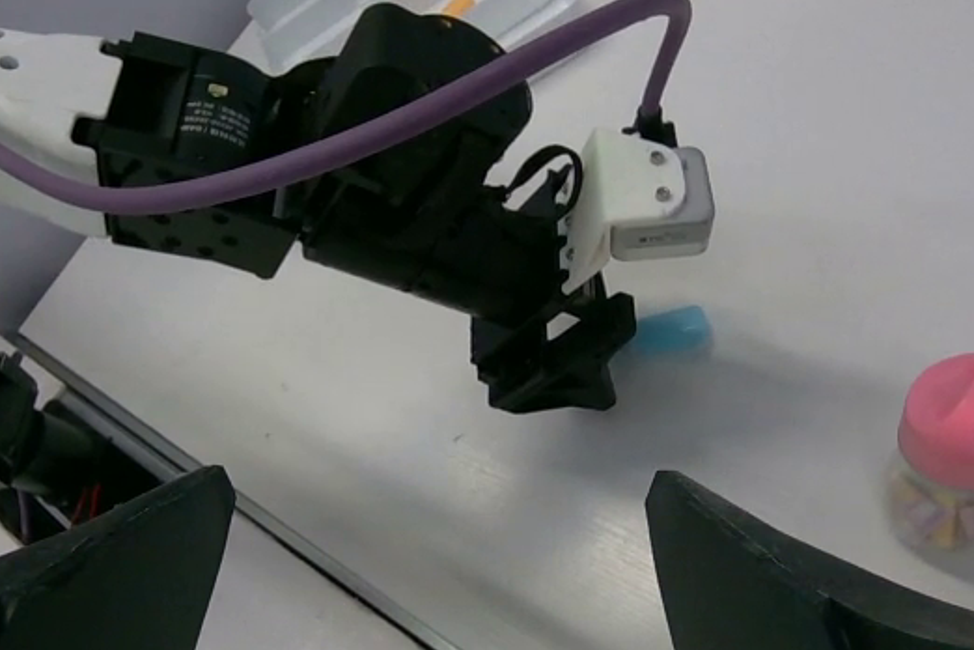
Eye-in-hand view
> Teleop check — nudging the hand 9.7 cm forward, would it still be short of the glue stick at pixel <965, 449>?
no
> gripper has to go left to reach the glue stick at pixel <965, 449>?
no
